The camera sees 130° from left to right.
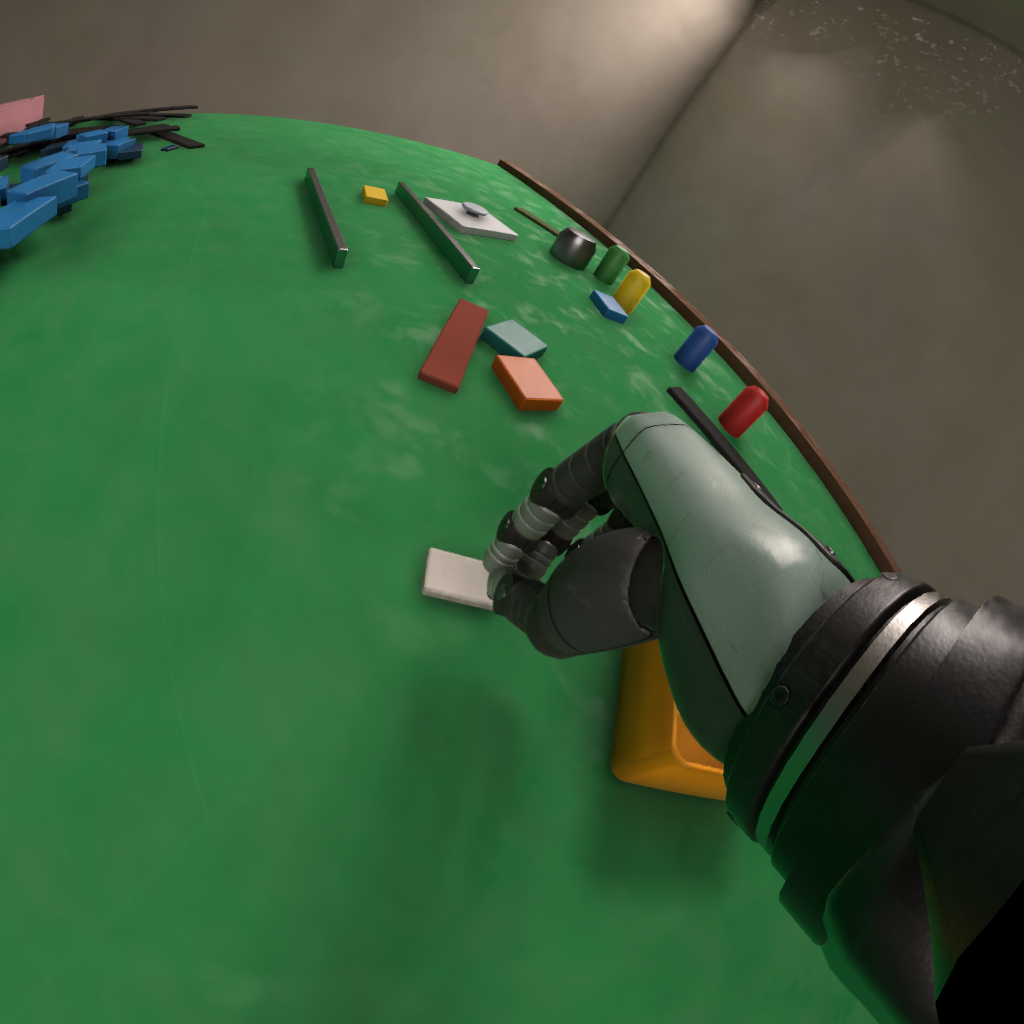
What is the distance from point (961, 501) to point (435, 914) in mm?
2406

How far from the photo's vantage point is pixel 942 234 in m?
1.121

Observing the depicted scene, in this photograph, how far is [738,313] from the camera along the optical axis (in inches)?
84.59

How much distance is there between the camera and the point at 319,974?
95mm

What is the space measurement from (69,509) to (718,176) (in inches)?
121.75

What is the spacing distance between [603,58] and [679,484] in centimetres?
296.9

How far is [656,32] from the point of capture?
1.453m

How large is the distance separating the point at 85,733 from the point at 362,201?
0.665 meters

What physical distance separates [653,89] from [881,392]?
87.86 inches

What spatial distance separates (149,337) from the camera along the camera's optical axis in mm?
227

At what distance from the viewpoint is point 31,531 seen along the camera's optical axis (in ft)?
0.429

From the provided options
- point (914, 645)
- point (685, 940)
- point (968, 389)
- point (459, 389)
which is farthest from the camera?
point (968, 389)

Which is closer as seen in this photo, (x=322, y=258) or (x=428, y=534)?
(x=428, y=534)

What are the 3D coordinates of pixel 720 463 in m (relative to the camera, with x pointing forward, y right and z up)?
(0.105, 0.052, 0.012)

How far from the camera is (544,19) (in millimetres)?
1303

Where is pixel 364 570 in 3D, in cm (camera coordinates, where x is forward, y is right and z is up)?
(21.3, -7.2, -2.9)

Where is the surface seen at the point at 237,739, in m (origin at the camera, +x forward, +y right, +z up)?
(0.141, -0.109, -0.090)

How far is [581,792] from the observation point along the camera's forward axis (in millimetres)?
190

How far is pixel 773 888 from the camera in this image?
0.185 metres

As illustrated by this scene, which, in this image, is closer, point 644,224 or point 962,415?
point 962,415

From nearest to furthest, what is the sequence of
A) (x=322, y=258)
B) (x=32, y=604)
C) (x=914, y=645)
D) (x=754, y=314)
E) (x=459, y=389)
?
(x=914, y=645), (x=32, y=604), (x=459, y=389), (x=322, y=258), (x=754, y=314)

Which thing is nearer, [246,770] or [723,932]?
[246,770]

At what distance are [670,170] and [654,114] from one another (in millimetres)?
412
